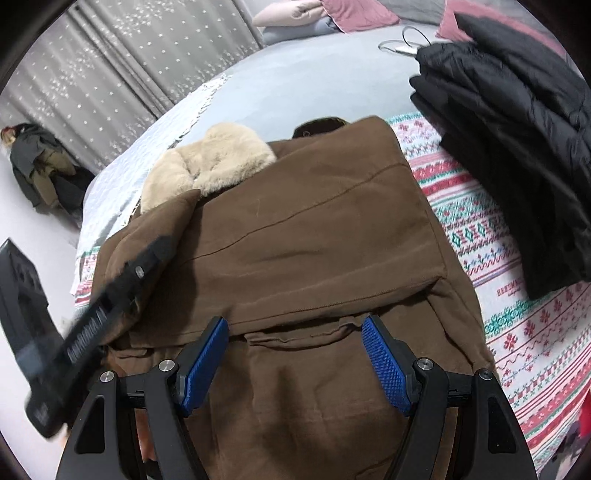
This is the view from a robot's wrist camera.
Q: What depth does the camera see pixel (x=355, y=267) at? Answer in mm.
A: Somewhere near 174 millimeters.
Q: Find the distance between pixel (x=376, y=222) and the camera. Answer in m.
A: Roughly 0.182 meters from the viewpoint.
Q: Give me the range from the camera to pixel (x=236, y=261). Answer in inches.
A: It's roughly 8.7 inches from the lens.
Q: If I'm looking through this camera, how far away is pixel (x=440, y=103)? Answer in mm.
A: Around 190 millimeters.
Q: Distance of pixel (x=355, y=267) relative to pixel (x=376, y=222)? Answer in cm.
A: It's about 4.4 centimeters.
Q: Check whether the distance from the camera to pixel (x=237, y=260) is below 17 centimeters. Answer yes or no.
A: no
